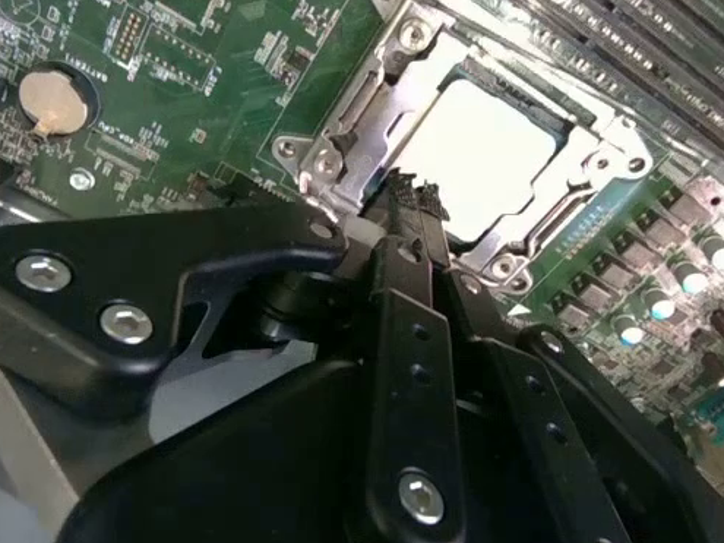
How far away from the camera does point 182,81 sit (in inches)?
6.67

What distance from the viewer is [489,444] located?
0.285 feet

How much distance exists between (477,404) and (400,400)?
24 mm

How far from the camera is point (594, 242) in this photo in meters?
0.196

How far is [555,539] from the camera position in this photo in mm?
68

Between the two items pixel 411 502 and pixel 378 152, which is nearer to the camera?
pixel 411 502

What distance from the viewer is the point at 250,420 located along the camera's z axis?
71 millimetres

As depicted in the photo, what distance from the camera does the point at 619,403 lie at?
4.26 inches

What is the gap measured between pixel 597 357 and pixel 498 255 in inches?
2.57

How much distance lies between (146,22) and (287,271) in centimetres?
10.2

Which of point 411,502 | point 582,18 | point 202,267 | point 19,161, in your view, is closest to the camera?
point 411,502

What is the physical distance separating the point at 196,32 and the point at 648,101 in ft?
0.433

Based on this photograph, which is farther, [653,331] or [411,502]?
[653,331]

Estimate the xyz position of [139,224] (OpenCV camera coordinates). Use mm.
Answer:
(-33, -7, 87)

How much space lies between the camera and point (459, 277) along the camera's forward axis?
12.9 cm

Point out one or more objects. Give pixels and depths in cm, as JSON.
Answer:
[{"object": "cpu cover", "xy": [370, 133], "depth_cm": 17.0}]

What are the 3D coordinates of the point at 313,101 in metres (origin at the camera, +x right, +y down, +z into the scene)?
(-0.014, -0.051, 0.172)

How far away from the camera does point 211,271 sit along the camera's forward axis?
0.087 m
